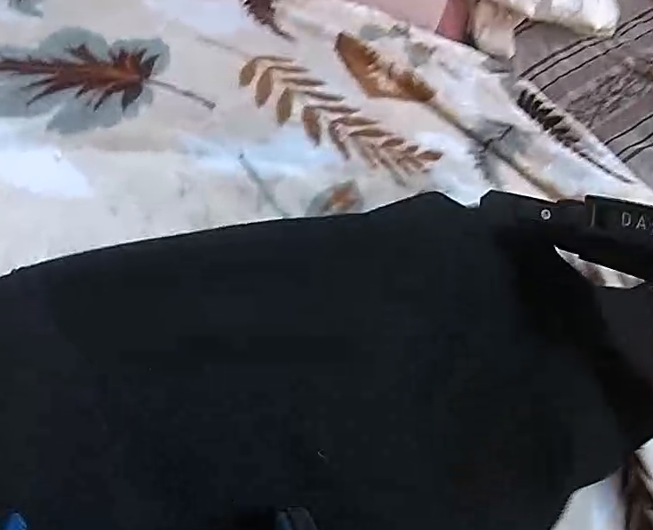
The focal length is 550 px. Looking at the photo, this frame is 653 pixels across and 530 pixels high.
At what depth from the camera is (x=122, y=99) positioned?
0.28 metres

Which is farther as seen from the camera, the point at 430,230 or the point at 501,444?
the point at 430,230

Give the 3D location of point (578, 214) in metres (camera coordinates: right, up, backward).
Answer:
(0.122, 0.029, -0.241)

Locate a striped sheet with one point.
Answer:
(615,95)

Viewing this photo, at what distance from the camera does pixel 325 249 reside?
0.666 feet

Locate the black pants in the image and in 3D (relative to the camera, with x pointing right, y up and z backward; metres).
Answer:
(221, 417), at (-0.028, -0.041, -0.141)

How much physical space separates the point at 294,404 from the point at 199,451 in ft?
0.11

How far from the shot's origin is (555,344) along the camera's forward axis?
24.4 cm

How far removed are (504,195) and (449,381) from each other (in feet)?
0.42

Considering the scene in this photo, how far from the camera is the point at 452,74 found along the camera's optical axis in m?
0.65

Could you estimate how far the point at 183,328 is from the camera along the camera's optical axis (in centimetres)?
15.4

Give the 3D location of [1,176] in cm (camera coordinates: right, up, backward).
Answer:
(-12.9, 4.2, -19.5)

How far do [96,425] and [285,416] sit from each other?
5.3 cm

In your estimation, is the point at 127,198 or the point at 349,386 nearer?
the point at 349,386

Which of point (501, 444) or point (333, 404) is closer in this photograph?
point (333, 404)

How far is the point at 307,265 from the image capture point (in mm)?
193

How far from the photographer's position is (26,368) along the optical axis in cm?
12.5

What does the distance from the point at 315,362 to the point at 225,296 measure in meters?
0.04

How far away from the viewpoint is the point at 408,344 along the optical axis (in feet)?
0.63
